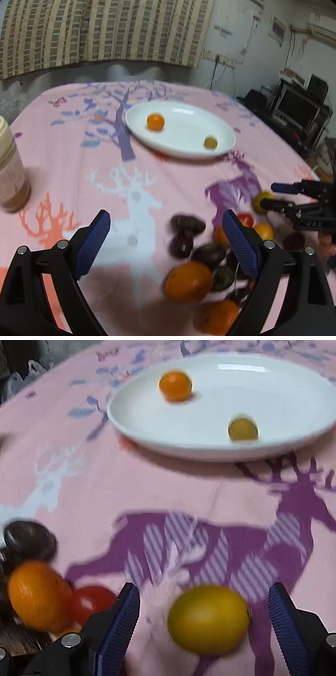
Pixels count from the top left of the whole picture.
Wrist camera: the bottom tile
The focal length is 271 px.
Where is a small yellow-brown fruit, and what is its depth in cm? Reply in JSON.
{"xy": [242, 429], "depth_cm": 21.8}
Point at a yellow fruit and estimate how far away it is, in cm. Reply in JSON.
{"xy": [209, 619], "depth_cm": 11.8}
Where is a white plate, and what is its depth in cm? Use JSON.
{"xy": [290, 405], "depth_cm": 27.9}
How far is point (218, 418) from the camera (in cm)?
27.3
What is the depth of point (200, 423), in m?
0.268
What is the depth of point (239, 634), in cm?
12.0
